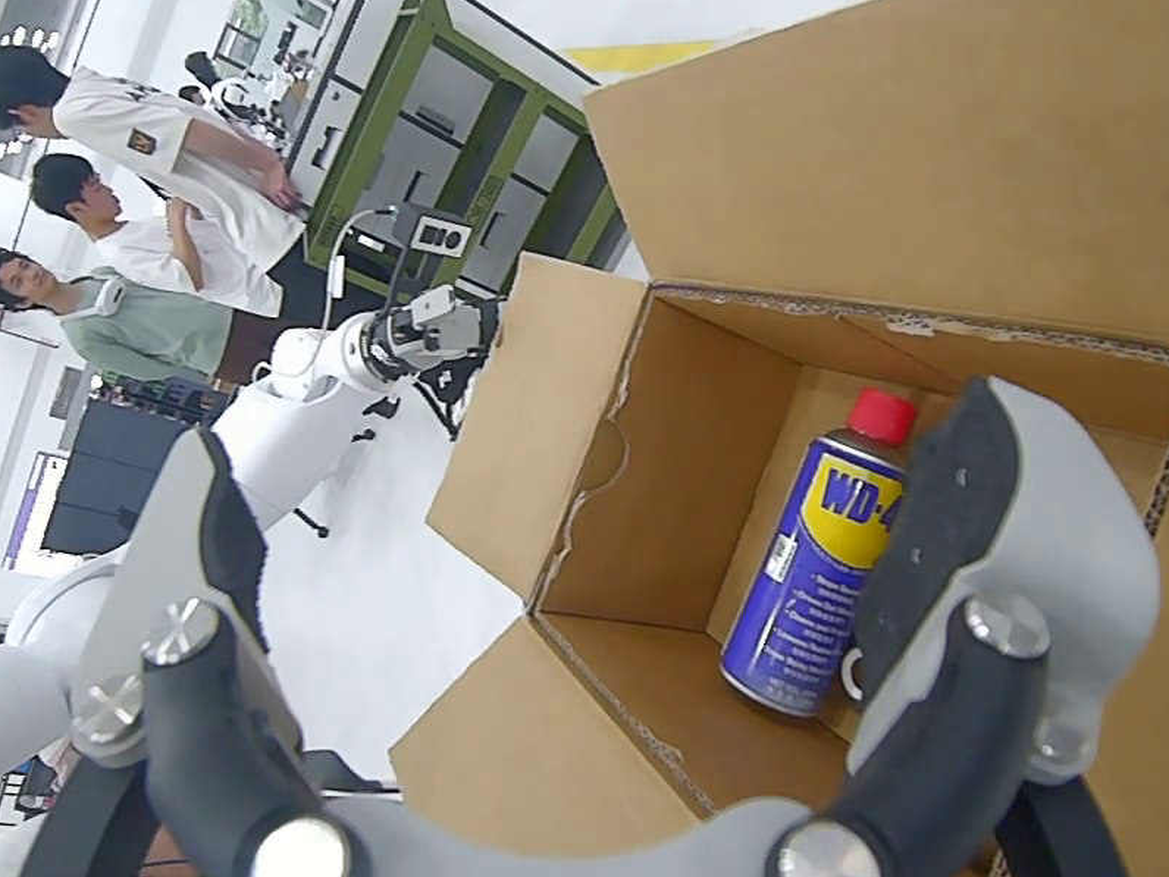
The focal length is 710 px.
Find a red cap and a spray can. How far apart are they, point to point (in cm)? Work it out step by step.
Red cap: pixel (877, 417), depth ~ 39.5 cm
Spray can: pixel (792, 632), depth ~ 39.2 cm
Difference across the image ~ 13.1 cm
Depth difference = 39.5 - 39.2 = 0.3 cm
Total distance = sqrt(difference across the image**2 + depth difference**2) = sqrt(13.1**2 + 0.3**2) = 13.1 cm
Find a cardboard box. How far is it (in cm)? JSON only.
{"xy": [936, 185], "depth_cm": 23.0}
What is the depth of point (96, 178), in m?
1.907
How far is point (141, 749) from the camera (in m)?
0.076
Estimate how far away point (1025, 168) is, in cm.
20.0
